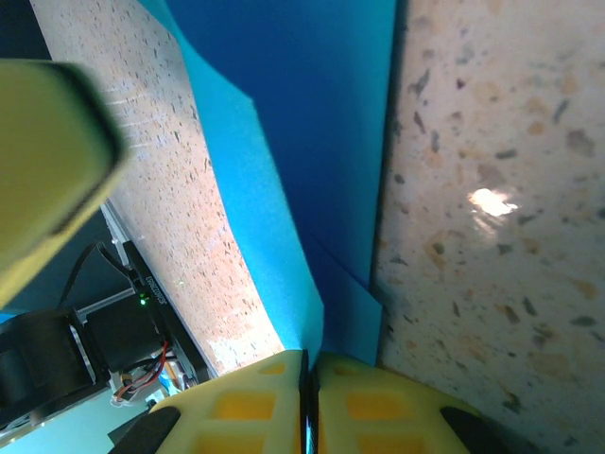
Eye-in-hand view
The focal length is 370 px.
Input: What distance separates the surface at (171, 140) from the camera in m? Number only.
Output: 0.149
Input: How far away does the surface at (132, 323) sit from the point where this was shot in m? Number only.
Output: 0.347
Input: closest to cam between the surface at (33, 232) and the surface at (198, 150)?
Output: surface at (33, 232)
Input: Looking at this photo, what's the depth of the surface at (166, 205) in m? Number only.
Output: 0.202
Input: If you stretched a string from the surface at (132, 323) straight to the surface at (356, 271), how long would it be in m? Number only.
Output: 0.333
